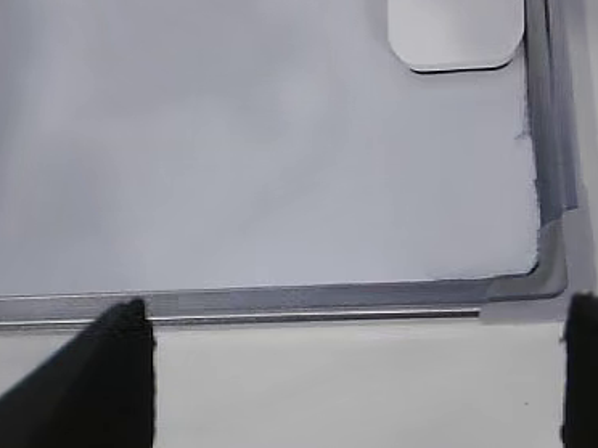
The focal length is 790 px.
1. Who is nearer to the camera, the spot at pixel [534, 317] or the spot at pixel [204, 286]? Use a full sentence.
Measured from the camera, the closer of the spot at pixel [534, 317] and the spot at pixel [204, 286] is the spot at pixel [534, 317].
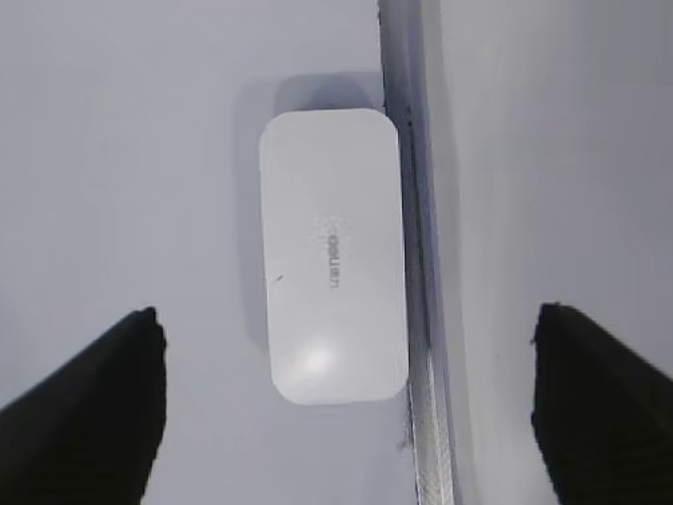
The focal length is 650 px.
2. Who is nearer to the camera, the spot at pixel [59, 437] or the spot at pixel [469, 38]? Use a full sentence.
Measured from the camera, the closer of the spot at pixel [59, 437] and the spot at pixel [469, 38] is the spot at pixel [59, 437].
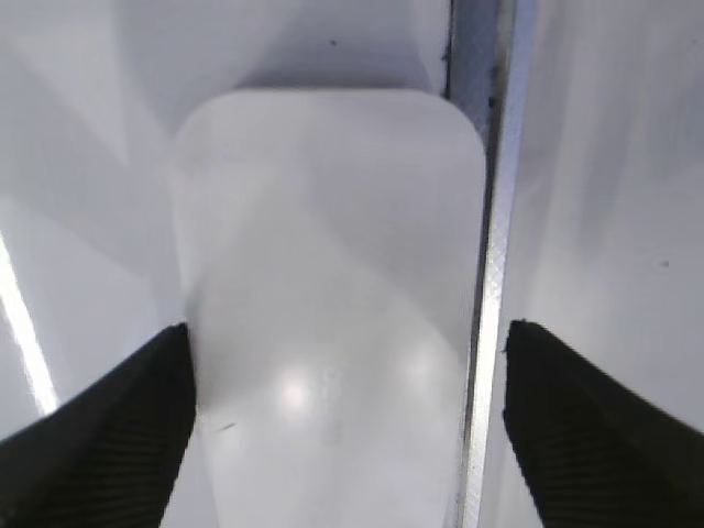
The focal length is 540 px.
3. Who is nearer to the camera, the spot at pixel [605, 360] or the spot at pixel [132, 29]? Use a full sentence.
Measured from the camera, the closer of the spot at pixel [605, 360] and the spot at pixel [132, 29] is the spot at pixel [132, 29].
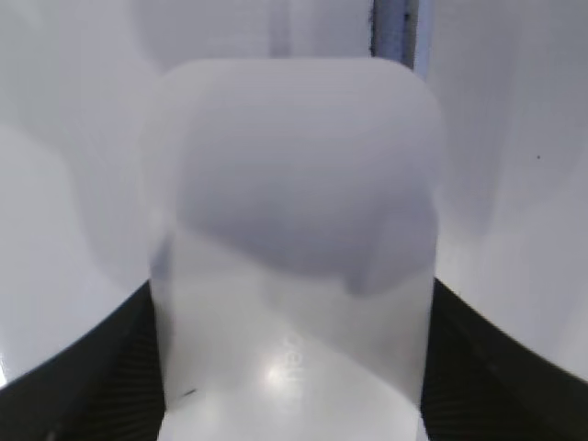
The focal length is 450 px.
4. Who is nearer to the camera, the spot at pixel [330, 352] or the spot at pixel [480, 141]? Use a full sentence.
Measured from the camera, the closer of the spot at pixel [330, 352] and the spot at pixel [480, 141] is the spot at pixel [330, 352].
